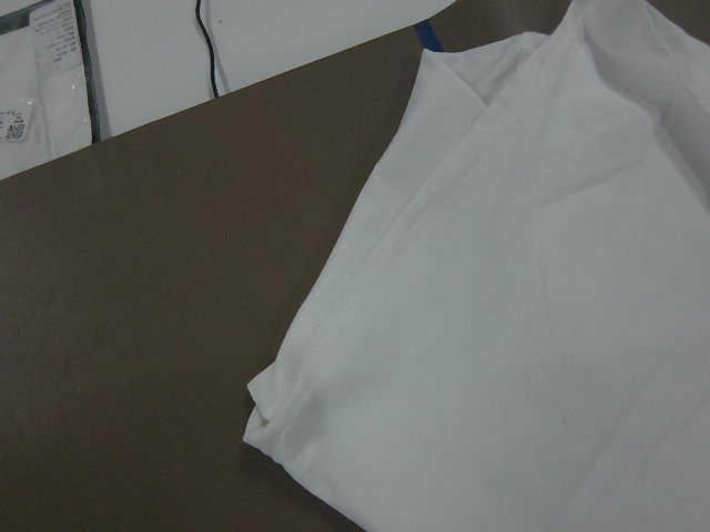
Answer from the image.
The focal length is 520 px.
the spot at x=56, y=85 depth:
19.1 inches
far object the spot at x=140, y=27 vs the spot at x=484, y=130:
the spot at x=140, y=27
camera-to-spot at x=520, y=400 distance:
10.4 inches
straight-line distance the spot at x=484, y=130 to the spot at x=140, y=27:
14.7 inches
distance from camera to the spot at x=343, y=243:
11.9 inches
